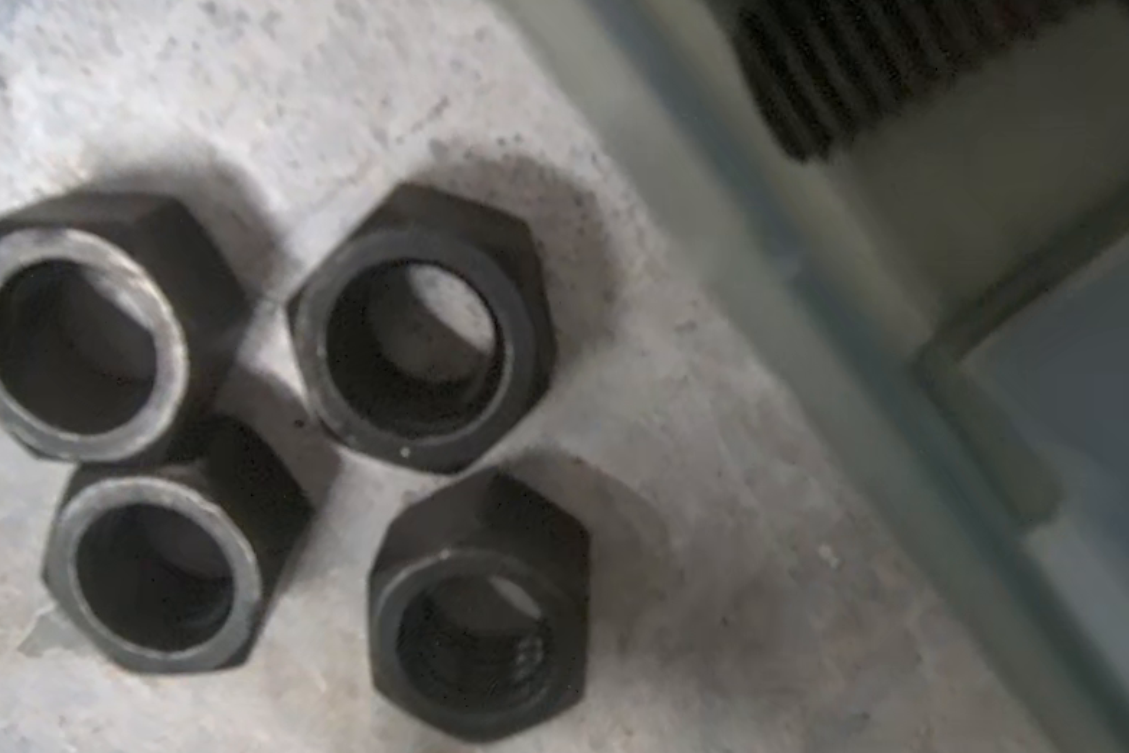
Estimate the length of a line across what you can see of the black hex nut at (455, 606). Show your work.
Actual span ≈ 2.0 cm
Edge pixels: (369, 606), (587, 606)
Span in pixels = 587 − 369 = 218 px
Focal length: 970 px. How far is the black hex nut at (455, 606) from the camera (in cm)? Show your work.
Distance = focal length × actual span ÷ span in pixels = 970 × 2.0 ÷ 218 = 8.9 cm
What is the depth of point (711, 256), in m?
0.091
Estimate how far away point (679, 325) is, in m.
0.093
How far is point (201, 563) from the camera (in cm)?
9.6
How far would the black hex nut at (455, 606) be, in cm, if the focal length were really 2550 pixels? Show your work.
Distance = focal length × actual span ÷ span in pixels = 2550 × 2.0 ÷ 218 = 23.4 cm
